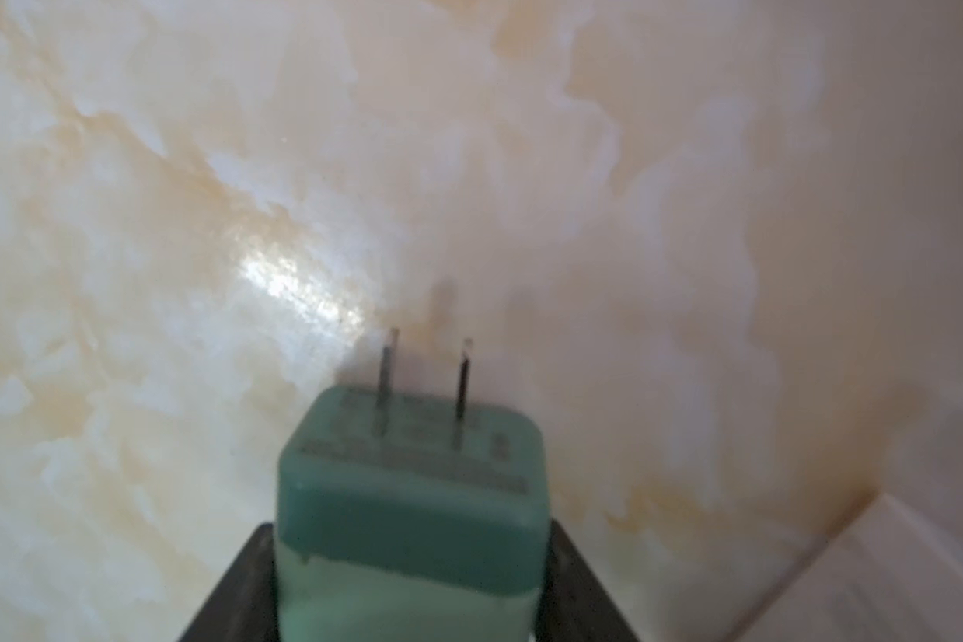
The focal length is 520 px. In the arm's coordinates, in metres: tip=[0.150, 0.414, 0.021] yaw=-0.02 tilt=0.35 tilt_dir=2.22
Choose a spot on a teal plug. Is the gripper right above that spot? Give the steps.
Teal plug: at (411, 531)
Where the gripper would land: (398, 554)
Offset right in the picture ≈ 0.006 m
Offset up in the picture ≈ 0.017 m
Picture right, in the arm's axes = (cos(yaw), sin(yaw)) = (cos(-0.02), sin(-0.02)) = (1.000, -0.020)
Picture up, in the arm's axes = (-sin(yaw), cos(yaw)) = (0.020, 1.000)
Move = offset right × picture right + offset up × picture up = 0.006 × (1.000, -0.020) + 0.017 × (0.020, 1.000) = (0.006, 0.017) m
Goal = tip + move = (0.150, 0.414) + (0.006, 0.017) = (0.156, 0.431) m
Distance to move = √(0.006² + 0.017²) = 0.018 m
Lined up (within 0.02 m)? 0.018 < 0.02, so yes
